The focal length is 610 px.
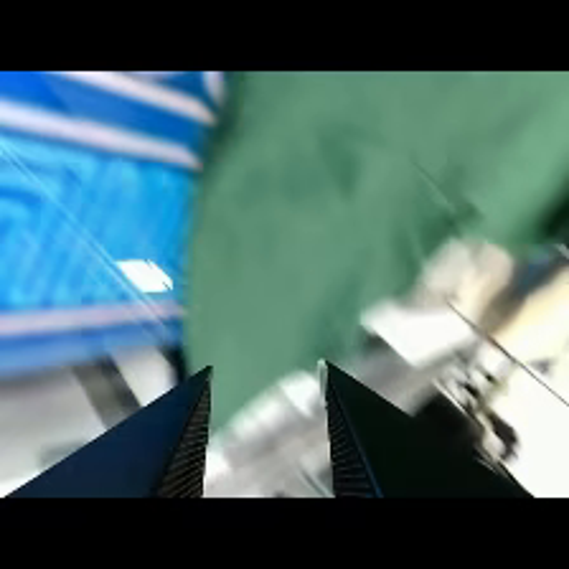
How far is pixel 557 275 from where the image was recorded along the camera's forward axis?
91.4 cm

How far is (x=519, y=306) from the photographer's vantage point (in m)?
0.943

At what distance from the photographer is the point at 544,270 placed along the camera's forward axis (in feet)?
2.967

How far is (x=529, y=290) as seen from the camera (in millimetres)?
925

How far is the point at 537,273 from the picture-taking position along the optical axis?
89.4cm

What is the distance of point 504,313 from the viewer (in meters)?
0.938

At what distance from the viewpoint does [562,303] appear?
36.87 inches

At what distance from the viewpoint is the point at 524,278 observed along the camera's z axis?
0.878 m
